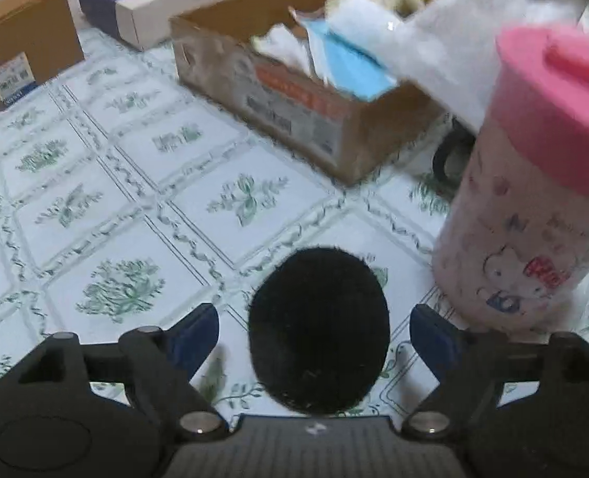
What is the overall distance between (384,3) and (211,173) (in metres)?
0.252

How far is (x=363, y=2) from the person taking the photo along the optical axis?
0.324m

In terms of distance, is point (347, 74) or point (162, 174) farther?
point (347, 74)

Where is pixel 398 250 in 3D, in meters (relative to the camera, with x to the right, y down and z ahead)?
(0.058, 0.007, 0.214)

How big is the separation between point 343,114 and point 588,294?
18.9 centimetres

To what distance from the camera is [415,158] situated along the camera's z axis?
10.34 inches

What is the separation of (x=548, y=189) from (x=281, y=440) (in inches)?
4.67

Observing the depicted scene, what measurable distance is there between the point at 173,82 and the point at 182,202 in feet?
0.521

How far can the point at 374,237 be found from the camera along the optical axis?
0.722ft

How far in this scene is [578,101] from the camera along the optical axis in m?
0.092

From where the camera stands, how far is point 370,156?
0.780 ft

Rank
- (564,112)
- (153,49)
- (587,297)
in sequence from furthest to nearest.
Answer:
(153,49) → (587,297) → (564,112)

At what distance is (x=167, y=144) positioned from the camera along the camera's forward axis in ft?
0.894

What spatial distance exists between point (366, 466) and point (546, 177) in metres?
0.113

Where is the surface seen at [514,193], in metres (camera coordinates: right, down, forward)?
(0.083, -0.016, 0.129)

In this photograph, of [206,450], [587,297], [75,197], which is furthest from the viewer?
[75,197]

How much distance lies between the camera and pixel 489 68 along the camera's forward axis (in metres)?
0.193

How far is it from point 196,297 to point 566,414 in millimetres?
175

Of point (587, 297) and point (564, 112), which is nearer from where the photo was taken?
point (564, 112)

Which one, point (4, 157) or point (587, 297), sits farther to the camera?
point (4, 157)

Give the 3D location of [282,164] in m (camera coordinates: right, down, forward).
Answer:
(-0.008, -0.049, 0.256)

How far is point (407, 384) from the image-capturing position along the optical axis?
0.547ft

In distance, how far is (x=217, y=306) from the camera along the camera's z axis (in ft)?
0.637
